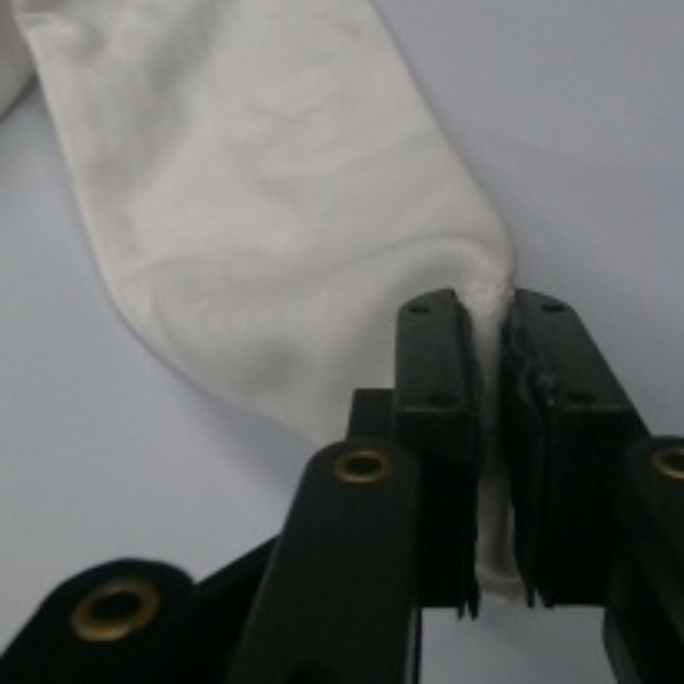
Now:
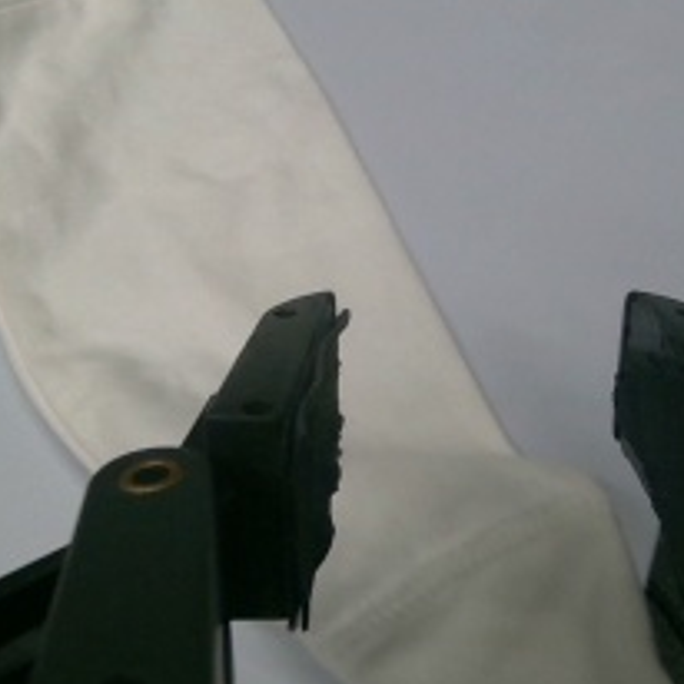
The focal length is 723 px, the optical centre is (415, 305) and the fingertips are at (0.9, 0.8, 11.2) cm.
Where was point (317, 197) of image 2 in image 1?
[376, 124]
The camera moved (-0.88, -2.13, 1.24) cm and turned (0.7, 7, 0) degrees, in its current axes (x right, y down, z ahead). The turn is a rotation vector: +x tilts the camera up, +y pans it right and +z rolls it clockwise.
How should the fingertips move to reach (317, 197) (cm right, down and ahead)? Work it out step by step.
In image 1: (376, 124)
Lens distortion: small
Corrected for the turn = (376, 124) rotated by (-0.7, -7, 0) degrees = (287, 131)
Shift in y = 131 - 197 = -66 px
Pixels from centre = 131 - 305 = -174 px
Depth = (focal length × move down - pixels from centre × move ahead) / shift = (723 × (-2.13) - (-174) × 1.24) / (-66) = (-1539.99 - (-215.76)) / (-66) = -1324.23 / (-66) = 20.1 cm
Right of the camera = (x - centre x) × depth / focal length = (317 - 415) × 20.1 / 723 = -2.7 cm
Down from the camera = (y - centre y) × depth / focal length = (197 - 305) × 20.1 / 723 = -3.0 cm
Offset = (right, down, depth) - fingertips = (-2.7, -3.0, 20.1) - (0.9, 0.8, 11.2) = (-3.6, -3.8, 8.9) cm
If I closed now, would that point be between the fingertips? no
